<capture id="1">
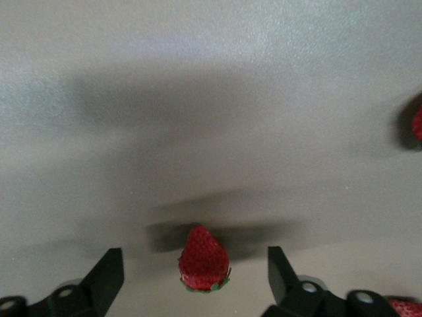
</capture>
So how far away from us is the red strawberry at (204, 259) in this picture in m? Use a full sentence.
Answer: The depth of the red strawberry at (204, 259) is 0.149 metres.
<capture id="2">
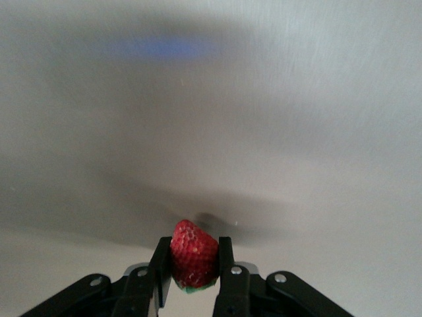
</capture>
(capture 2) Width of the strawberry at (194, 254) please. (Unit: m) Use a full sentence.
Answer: The real-world width of the strawberry at (194, 254) is close to 0.026 metres.
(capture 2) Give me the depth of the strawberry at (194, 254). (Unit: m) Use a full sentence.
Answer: Measured from the camera, the strawberry at (194, 254) is 0.137 metres away.
